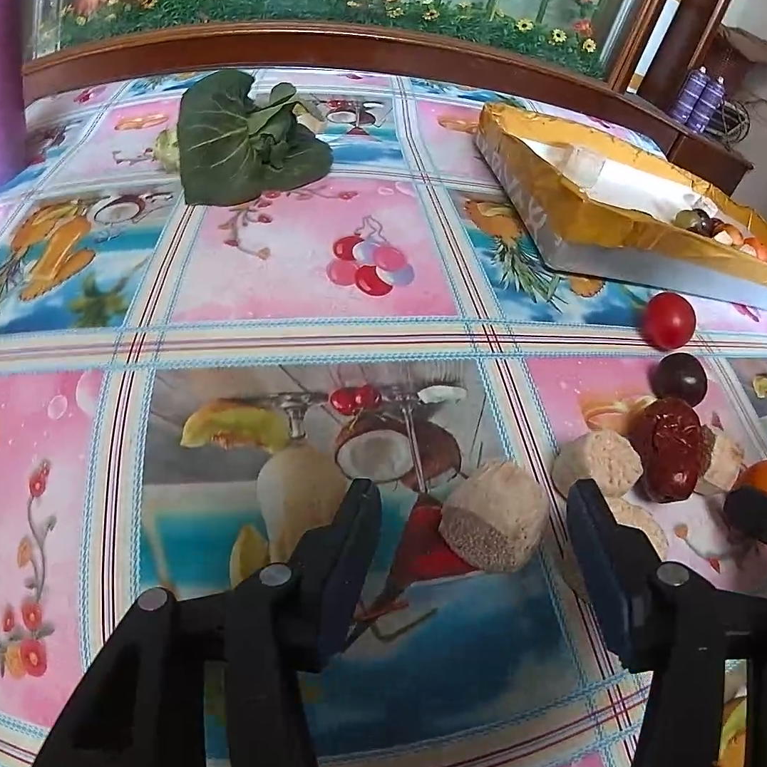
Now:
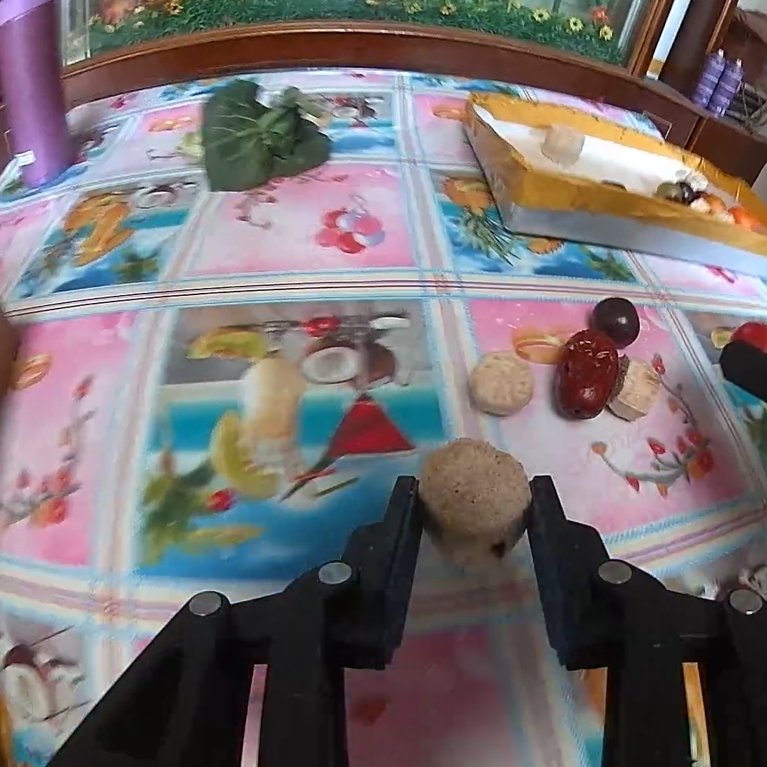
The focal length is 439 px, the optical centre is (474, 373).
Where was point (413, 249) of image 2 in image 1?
[450, 292]
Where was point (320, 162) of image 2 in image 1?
[321, 174]
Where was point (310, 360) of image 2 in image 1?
[348, 450]
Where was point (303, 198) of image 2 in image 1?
[305, 219]
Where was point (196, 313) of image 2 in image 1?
[183, 379]
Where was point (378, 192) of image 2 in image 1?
[394, 215]
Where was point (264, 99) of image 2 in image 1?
[253, 95]
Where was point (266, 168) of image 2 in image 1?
[254, 179]
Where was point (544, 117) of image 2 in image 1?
[559, 135]
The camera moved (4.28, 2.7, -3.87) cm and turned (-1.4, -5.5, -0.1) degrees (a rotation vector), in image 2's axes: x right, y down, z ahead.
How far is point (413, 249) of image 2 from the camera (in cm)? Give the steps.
In image 1: (450, 292)
Lens distortion: small
With the camera's turn undone = (450, 292) rotated by (1.4, 5.5, 0.1) degrees = (492, 281)
Parallax in x = 492 - 413 = 79 px
Pixels from centre = 492 - 474 = 18 px
Depth = (focal length · move right - pixels from centre · move ahead) / parallax = (439 · 4.28 - 18 · (-3.87)) / 79 = (1878.92 - (-69.66)) / 79 = 1948.58 / 79 = 24.7 cm
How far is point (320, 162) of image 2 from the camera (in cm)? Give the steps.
In image 1: (321, 174)
Lens distortion: too large to triangulate
Depth by eye ≈ 28.1 cm
